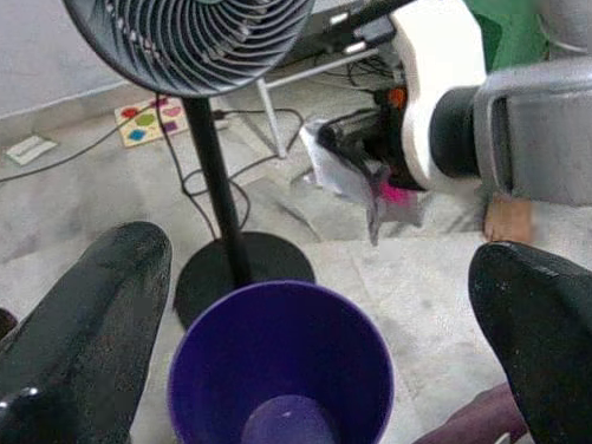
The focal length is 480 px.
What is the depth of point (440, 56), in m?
0.233
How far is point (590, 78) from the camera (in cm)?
17.8
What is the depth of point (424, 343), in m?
0.901
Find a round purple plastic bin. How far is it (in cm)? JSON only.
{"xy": [270, 431], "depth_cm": 79.4}
